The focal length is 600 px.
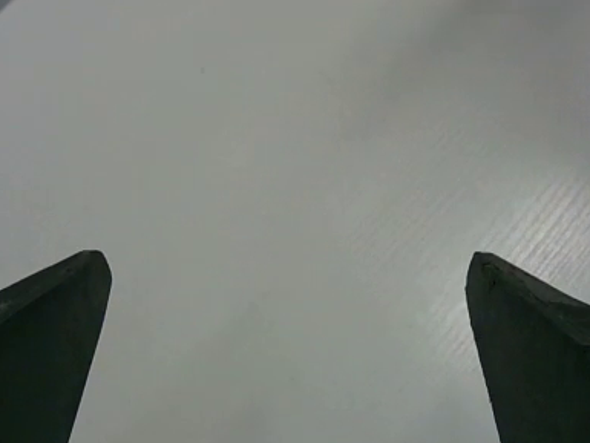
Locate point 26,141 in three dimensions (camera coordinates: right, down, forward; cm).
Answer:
(-19.4, -5.8, 43.3)

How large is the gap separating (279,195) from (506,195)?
13.6 centimetres

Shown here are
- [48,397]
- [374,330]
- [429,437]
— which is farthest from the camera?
[374,330]

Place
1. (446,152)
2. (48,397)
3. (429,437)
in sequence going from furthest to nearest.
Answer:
(446,152)
(429,437)
(48,397)

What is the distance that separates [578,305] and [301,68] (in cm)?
32.1

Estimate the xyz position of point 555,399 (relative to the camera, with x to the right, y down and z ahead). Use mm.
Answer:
(43, 29, 98)

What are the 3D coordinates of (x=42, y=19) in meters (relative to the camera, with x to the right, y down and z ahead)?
(-0.200, -0.160, 0.469)

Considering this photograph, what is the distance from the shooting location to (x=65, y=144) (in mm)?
425

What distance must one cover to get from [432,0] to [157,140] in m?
0.209

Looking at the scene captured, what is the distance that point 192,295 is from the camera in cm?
36.8

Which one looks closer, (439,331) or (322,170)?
(439,331)

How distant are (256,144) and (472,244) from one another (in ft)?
0.492

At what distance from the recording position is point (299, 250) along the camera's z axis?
36.1cm

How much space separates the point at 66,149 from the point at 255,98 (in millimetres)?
140

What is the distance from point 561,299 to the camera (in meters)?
0.110

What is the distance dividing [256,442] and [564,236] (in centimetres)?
20.4

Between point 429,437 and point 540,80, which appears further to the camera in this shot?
point 540,80

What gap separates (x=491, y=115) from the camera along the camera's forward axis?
360 millimetres

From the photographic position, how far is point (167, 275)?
376mm

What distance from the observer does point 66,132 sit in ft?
1.403

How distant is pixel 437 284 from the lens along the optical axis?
0.337m

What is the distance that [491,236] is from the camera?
338mm

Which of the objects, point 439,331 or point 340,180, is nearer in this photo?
point 439,331
